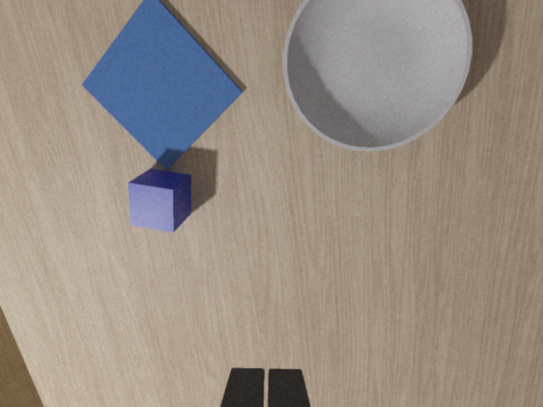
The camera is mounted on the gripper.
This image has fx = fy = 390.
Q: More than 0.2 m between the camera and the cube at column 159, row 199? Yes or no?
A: Yes
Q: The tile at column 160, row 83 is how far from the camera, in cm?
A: 32.5 cm
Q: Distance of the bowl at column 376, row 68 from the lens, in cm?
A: 29.0 cm
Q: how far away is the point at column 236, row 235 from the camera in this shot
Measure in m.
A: 0.374 m
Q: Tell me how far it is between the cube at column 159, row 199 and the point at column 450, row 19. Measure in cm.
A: 25.4 cm
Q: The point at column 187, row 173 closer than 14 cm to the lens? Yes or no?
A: No
